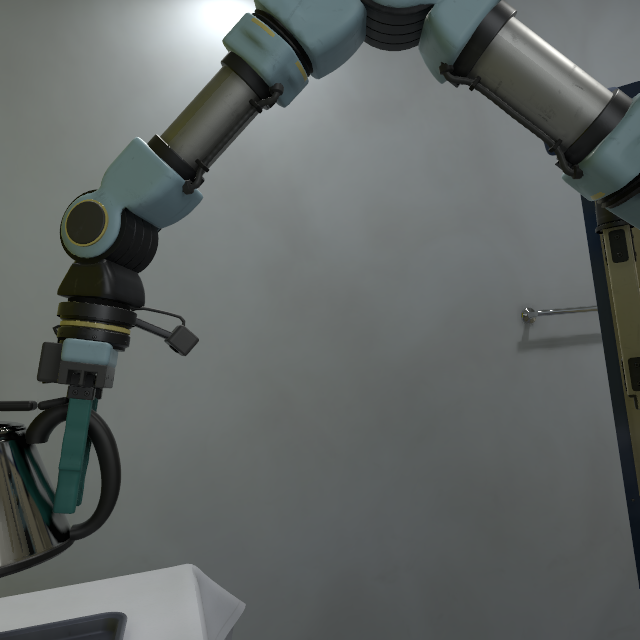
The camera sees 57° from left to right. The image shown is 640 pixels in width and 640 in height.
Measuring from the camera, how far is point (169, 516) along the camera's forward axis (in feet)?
4.572

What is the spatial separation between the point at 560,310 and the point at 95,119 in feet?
4.347

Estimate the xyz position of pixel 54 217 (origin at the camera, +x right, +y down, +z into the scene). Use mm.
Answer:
(-633, -244, 1407)

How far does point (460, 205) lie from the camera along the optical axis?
169.0cm

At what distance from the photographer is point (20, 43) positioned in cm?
143.4

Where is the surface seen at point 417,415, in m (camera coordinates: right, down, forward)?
(0.261, 0.256, 1.582)

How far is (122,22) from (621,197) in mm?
1408

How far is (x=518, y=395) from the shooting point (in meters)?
1.666

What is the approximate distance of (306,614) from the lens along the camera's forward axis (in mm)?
1447

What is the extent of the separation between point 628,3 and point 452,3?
1.862 metres

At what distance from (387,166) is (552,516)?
1080 millimetres

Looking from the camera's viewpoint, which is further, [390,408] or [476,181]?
[476,181]

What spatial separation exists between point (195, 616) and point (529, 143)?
1569 millimetres

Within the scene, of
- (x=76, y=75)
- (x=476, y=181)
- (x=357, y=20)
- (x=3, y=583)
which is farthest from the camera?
(x=476, y=181)

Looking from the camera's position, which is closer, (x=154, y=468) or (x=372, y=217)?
(x=154, y=468)

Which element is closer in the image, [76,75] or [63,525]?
[63,525]

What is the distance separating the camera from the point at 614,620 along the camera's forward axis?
165.9 cm

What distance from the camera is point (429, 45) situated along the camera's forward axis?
536 mm

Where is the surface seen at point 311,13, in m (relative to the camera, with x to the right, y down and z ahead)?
(-0.007, -0.266, 0.513)

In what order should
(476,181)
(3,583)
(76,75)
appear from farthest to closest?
(476,181)
(76,75)
(3,583)

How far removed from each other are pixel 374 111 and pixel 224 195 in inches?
19.59

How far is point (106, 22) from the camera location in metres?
1.493

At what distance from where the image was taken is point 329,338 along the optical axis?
1545 mm
